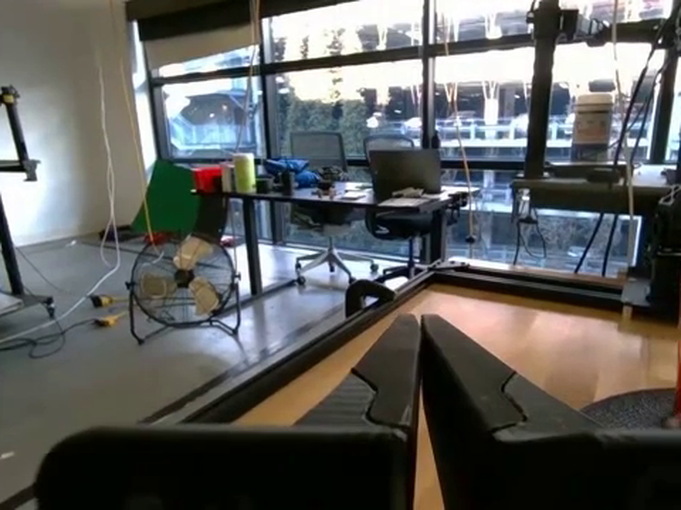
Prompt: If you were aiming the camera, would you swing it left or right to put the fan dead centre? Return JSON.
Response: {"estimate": "left"}

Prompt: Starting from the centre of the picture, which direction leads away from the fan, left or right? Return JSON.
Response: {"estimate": "right"}

